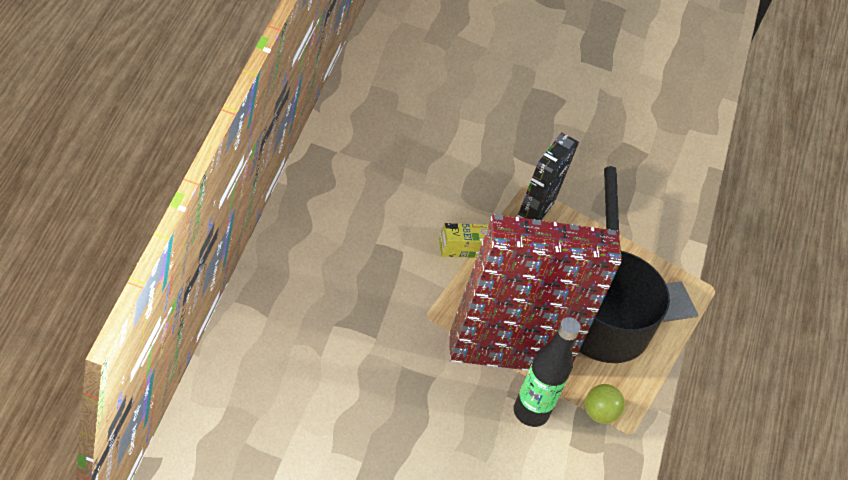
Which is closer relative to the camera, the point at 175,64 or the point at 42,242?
the point at 42,242

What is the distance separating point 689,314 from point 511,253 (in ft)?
1.659

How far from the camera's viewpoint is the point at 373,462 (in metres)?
2.454

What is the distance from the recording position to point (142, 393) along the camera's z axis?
2.173 m

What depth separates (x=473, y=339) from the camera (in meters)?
2.561

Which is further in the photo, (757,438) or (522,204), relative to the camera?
(757,438)

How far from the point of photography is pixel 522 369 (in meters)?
2.624

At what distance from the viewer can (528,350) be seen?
258.5cm

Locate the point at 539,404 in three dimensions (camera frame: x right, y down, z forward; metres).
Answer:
(0.180, 0.257, 2.511)

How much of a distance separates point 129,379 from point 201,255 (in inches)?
10.74

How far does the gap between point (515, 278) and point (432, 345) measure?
244 mm

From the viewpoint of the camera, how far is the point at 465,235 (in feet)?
8.947

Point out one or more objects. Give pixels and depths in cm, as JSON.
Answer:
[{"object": "bottle", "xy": [547, 376], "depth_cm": 245.7}]

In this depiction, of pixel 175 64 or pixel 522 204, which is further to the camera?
pixel 175 64

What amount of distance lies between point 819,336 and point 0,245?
80.08 inches

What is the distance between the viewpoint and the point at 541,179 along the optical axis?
273.0 cm

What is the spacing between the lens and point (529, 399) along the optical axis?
8.246 ft

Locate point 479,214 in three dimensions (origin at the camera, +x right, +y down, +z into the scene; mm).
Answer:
(97, -45, 2827)
